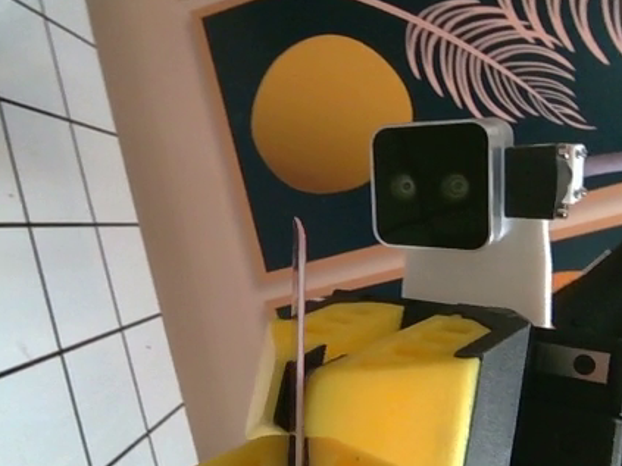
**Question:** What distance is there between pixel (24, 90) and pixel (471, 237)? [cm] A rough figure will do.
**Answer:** 43 cm.

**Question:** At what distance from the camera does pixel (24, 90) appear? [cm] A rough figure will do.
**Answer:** 48 cm.

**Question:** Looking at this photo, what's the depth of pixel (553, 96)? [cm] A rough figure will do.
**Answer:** 63 cm.

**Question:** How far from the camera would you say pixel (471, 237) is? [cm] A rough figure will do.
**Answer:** 19 cm.

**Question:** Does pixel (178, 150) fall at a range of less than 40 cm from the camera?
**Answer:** Nope.

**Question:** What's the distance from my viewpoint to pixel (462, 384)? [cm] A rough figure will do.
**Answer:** 12 cm.

